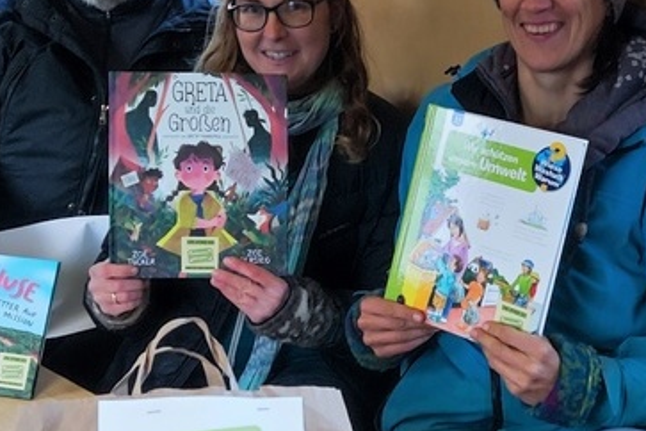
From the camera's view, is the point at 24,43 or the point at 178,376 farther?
the point at 24,43

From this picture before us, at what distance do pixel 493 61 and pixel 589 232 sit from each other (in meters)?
0.29

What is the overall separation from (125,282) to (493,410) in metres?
0.54

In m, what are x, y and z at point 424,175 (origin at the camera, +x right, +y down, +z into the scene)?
(0.13, -0.05, 1.56)

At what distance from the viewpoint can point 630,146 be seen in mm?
1548

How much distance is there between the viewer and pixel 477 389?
1.66m

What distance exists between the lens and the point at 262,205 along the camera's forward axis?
1555mm

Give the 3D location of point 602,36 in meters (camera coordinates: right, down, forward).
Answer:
(0.38, -0.24, 1.62)

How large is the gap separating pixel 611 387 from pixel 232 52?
2.52ft

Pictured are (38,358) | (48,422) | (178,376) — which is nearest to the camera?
(48,422)

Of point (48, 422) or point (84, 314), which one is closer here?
point (48, 422)

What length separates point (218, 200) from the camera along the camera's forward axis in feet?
5.08

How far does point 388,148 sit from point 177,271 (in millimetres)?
447

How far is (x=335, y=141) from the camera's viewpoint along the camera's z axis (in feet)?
5.94

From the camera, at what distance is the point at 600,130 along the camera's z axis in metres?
1.53

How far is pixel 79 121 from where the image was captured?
6.97ft

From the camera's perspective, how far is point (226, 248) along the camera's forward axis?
157 cm

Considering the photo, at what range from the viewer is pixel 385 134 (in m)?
1.86

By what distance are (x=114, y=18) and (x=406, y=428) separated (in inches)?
38.5

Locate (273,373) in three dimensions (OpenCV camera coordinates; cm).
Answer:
(-8, 24, 182)

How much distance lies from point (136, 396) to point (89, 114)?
1.04 m

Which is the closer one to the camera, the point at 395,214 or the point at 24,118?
the point at 395,214

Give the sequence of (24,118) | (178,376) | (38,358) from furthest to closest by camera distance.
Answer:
1. (24,118)
2. (178,376)
3. (38,358)
